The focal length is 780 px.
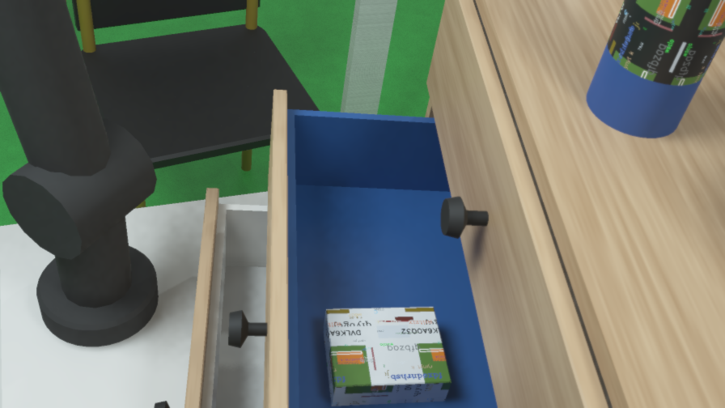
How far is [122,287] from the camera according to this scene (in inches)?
30.35

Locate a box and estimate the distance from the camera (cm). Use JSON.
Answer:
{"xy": [384, 356], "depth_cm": 60.6}

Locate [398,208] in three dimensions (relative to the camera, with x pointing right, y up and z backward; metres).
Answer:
(0.035, -0.004, -0.768)

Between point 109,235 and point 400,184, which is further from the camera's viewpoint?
point 400,184

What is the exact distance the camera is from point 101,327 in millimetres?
754

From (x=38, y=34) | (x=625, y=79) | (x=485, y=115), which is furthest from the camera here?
(x=38, y=34)

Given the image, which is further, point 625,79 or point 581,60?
point 581,60

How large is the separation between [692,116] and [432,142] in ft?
0.929

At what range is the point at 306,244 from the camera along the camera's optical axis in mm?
718

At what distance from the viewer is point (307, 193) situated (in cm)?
76.6

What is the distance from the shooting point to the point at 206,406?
63.0 centimetres

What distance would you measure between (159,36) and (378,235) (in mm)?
1245

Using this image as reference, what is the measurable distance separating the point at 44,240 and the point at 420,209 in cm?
34.9

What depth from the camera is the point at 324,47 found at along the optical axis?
8.840ft

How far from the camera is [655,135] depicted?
48.0cm

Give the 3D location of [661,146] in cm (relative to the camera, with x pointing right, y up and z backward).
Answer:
(18.2, 3.5, -47.6)

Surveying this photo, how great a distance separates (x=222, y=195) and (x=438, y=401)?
1.572 metres

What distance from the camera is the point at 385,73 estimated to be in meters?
2.631
